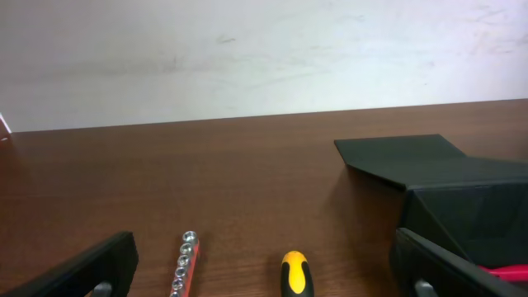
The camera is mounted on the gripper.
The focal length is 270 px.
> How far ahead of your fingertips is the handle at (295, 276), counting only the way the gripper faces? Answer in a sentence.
I'd say 90 millimetres.
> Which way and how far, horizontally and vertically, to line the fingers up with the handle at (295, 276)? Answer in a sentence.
That's 28 millimetres to the right and 131 millimetres down.
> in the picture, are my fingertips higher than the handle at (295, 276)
Yes.
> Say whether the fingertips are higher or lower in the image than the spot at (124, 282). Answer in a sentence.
In the image, the fingertips appear higher than the spot at (124, 282).
